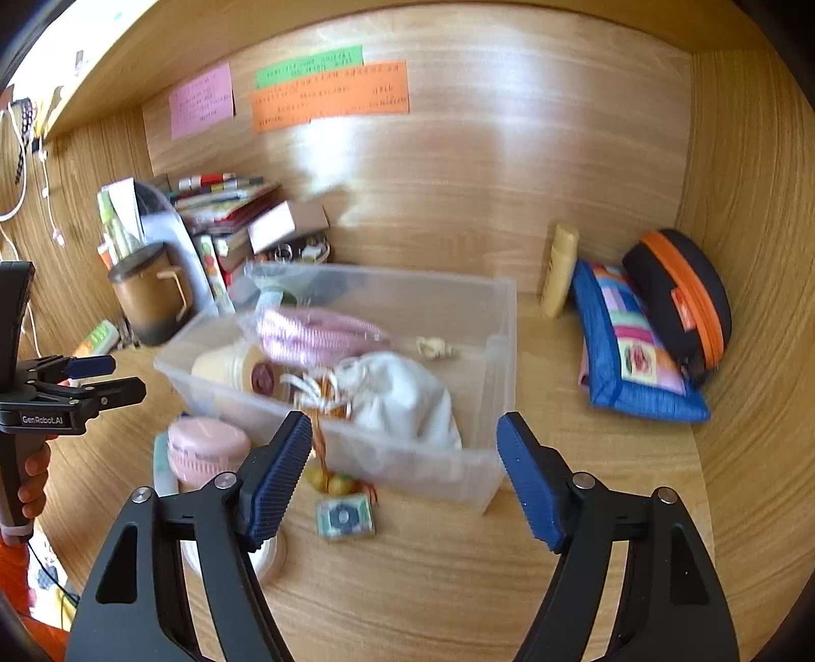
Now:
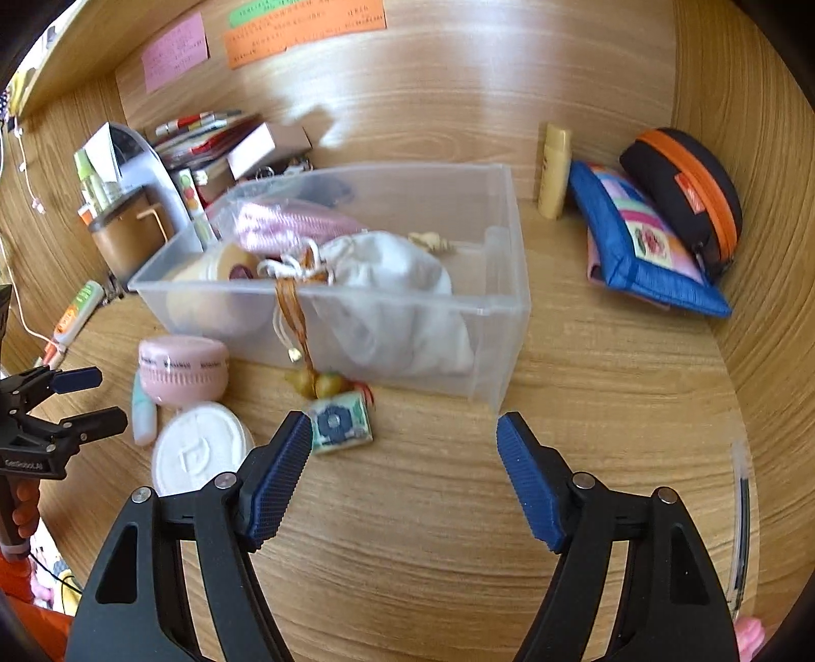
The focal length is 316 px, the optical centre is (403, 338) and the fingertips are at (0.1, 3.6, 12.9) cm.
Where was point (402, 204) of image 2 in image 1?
[412, 304]
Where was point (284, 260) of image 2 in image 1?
[306, 380]
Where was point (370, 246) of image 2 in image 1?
[383, 375]
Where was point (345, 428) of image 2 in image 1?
[352, 523]
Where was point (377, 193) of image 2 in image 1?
[390, 292]
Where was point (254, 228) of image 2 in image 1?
[277, 337]
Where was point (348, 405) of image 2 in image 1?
[356, 504]
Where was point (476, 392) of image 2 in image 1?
[464, 500]
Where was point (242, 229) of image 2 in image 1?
[265, 333]
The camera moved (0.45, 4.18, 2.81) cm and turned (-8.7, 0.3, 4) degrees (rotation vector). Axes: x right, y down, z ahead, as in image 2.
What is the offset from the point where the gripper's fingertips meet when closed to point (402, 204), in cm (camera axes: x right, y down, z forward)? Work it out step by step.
Match in image 1: (412, 304)
Lens distortion: too large to triangulate
Depth ≈ 24.8 cm
Right of the camera ≈ -0.1 cm
Down from the camera ≈ -11.2 cm
Offset = (right, down, depth) - fingertips = (-0.1, -11.2, 24.8) - (0.1, 3.6, 12.9) = (-0.2, -14.8, 11.9) cm
Between the fingers? no
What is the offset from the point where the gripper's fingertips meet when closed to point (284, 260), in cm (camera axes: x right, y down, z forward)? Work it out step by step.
Match in image 1: (306, 380)
Lens distortion: too large to triangulate
Depth ≈ 15.1 cm
Right of the camera ≈ -6.1 cm
Down from the camera ≈ -4.0 cm
Offset = (right, down, depth) - fingertips = (-6.1, -4.0, 15.1) - (0.1, 3.6, 12.9) = (-6.2, -7.6, 2.2) cm
Between the fingers? no
